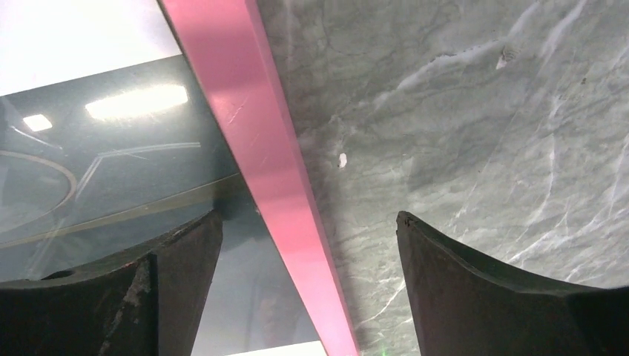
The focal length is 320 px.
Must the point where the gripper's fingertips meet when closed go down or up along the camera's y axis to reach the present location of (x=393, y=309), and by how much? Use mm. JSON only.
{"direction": "down", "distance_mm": 80}

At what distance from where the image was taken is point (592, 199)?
17.4 centimetres

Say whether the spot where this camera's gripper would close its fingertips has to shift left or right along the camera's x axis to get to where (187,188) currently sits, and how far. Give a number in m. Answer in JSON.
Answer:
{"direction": "left", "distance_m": 0.055}

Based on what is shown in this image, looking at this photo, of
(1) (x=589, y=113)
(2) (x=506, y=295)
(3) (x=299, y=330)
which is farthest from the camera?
(3) (x=299, y=330)

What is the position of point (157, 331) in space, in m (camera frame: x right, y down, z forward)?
(-0.046, 0.044, 0.090)

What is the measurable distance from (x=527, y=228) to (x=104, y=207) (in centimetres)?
22.5

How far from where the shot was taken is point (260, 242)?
6.84 inches

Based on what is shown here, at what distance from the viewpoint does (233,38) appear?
0.302ft

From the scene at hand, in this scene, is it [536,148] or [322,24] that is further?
[536,148]

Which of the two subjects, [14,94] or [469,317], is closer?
[469,317]

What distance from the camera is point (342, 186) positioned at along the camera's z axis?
0.501 feet

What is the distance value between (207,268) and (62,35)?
0.093 meters

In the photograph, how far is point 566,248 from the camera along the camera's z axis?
204mm

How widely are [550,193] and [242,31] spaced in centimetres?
17.0

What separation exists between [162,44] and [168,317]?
0.087 metres

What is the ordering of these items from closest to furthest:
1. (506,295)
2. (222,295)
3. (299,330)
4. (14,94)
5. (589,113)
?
(506,295)
(14,94)
(589,113)
(222,295)
(299,330)

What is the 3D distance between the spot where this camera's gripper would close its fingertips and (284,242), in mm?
16

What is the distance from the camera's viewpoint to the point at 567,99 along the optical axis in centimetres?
13.1

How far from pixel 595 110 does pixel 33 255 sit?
28.0 centimetres

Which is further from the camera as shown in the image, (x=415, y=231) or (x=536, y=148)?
(x=536, y=148)

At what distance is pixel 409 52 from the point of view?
0.113m

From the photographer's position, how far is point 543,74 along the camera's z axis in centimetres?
12.3

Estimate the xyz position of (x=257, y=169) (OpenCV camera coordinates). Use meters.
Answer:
(-0.024, -0.003, 0.121)

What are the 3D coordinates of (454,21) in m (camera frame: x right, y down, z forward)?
(0.045, -0.052, 0.107)

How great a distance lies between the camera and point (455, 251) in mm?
95

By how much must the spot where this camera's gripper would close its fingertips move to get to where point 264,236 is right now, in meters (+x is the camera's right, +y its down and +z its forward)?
(-0.024, 0.013, 0.022)

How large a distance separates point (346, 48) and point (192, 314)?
0.357ft
